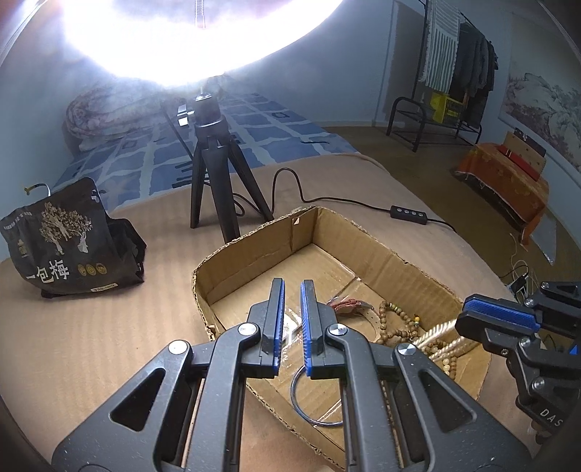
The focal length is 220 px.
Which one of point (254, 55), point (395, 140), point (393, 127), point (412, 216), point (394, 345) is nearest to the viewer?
point (254, 55)

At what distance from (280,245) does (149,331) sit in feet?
0.601

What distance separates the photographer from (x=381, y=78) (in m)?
1.527

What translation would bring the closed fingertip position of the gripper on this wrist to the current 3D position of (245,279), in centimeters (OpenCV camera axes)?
(-5.1, 2.0, 11.0)

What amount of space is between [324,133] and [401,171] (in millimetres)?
794

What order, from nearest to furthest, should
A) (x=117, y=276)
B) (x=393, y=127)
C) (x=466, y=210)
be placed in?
(x=117, y=276) → (x=466, y=210) → (x=393, y=127)

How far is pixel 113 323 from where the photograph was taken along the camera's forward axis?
0.185 m

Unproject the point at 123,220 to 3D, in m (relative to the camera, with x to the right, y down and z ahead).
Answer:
(-0.201, -0.010, 0.212)

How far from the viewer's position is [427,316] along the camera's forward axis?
0.195 meters

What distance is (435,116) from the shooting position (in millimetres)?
1504

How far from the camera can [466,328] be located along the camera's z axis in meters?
0.092

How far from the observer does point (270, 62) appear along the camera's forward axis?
45.84 inches

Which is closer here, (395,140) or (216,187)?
(216,187)

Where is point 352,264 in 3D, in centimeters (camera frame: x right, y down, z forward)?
(7.2, 4.2, 25.7)

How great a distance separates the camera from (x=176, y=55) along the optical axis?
0.391ft

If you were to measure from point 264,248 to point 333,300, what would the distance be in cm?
9.4

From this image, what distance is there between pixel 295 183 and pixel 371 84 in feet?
5.773

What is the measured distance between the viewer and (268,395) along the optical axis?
13.4 centimetres

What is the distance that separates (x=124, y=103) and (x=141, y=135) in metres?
0.178

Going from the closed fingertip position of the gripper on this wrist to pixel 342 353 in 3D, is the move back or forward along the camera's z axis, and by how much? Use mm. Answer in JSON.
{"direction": "back", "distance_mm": 61}

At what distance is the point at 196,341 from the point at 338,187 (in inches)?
13.44

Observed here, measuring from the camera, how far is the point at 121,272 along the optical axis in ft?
0.671

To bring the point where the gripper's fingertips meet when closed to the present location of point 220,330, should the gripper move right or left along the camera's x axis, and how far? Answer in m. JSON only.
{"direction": "left", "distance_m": 0.062}

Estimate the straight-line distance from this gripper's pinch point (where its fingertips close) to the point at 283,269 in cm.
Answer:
13.2

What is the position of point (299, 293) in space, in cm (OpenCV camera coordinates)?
(0.8, 7.0, 23.7)

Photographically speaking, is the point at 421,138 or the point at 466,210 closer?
the point at 466,210

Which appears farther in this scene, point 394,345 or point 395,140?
point 395,140
